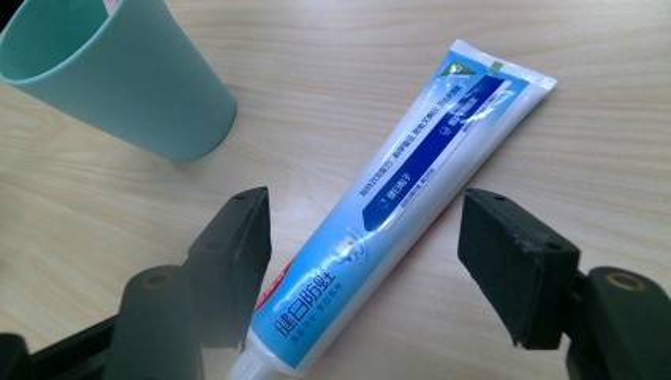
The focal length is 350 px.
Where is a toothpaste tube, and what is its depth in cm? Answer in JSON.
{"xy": [481, 92], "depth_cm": 17.5}
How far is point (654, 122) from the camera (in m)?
0.158
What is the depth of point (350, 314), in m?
0.151
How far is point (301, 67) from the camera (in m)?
0.242
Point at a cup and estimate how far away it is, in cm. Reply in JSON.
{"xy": [114, 67], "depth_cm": 15.9}
